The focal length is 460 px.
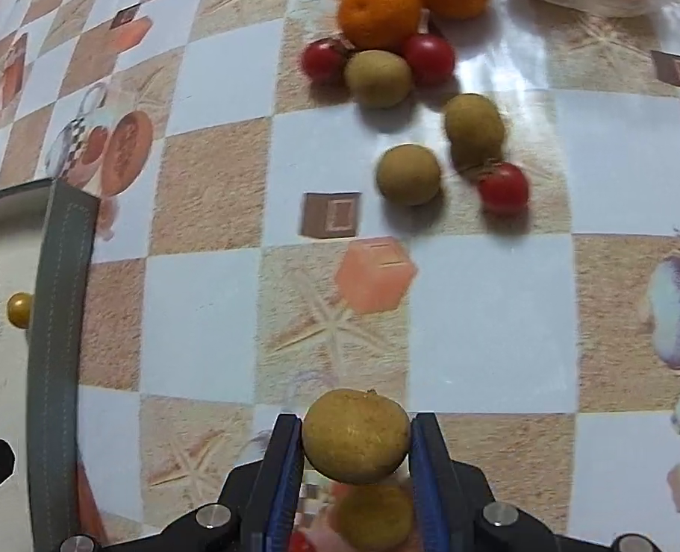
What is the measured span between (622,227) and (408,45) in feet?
0.37

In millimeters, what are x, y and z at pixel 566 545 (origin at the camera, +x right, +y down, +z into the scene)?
(42, 49, 67)

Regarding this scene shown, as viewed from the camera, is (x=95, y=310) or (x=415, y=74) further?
(x=95, y=310)

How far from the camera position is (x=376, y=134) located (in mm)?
188

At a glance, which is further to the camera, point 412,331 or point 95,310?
point 95,310

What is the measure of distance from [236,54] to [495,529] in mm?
240

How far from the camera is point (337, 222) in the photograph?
185mm

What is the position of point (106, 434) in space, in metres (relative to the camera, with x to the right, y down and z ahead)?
(-0.119, 0.077, 0.200)

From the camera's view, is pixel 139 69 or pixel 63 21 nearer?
pixel 139 69

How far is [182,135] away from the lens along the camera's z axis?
221 millimetres

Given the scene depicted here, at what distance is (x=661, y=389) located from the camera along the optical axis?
13.2 cm

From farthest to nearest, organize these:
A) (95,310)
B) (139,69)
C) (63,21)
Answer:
1. (63,21)
2. (139,69)
3. (95,310)

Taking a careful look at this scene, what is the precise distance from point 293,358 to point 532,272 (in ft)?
0.32

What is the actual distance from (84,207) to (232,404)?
0.14 m

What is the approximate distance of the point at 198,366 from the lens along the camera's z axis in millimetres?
190

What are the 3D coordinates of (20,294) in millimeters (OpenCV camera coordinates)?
(-181, 6, 215)

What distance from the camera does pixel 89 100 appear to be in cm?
25.9

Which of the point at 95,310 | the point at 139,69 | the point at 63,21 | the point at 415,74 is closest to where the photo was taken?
the point at 415,74

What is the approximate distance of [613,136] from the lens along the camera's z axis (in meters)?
0.16

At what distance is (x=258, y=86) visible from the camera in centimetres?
21.3

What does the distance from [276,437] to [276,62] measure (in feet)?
0.60

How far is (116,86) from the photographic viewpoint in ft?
0.83

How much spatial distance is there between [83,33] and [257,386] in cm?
31.6
